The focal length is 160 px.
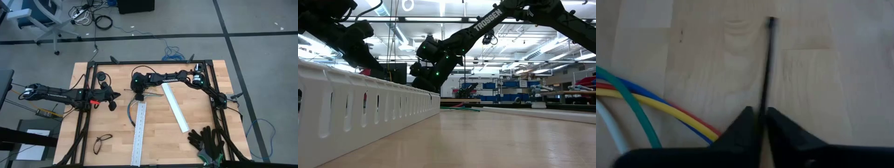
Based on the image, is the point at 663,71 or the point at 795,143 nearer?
the point at 795,143

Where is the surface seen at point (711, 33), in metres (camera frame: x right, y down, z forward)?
(-0.025, -0.038, 0.121)

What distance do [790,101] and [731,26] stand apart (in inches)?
2.77

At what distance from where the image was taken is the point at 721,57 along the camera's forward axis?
0.117m

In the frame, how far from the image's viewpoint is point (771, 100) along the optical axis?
0.370 ft

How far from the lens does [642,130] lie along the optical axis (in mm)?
105

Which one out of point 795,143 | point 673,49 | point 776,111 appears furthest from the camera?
point 673,49

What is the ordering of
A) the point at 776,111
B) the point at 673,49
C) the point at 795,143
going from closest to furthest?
1. the point at 795,143
2. the point at 776,111
3. the point at 673,49

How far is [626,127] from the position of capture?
0.344 feet

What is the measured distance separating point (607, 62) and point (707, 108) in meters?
0.078

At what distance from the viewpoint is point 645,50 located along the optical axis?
0.378 feet

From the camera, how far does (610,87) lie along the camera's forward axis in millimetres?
107

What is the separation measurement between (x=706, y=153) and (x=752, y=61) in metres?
0.090

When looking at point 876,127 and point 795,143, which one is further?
point 876,127

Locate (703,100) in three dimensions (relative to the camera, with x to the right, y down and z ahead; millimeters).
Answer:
(-28, 11, 111)

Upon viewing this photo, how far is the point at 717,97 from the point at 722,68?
0.81 inches

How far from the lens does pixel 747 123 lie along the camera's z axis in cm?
7.8

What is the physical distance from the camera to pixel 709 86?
0.112 m

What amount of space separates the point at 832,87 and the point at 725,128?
8.1 centimetres

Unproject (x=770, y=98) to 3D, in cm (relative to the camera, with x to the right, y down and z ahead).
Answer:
(1.7, 1.1, 11.3)

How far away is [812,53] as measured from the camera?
0.404ft

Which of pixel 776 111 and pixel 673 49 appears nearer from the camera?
pixel 776 111
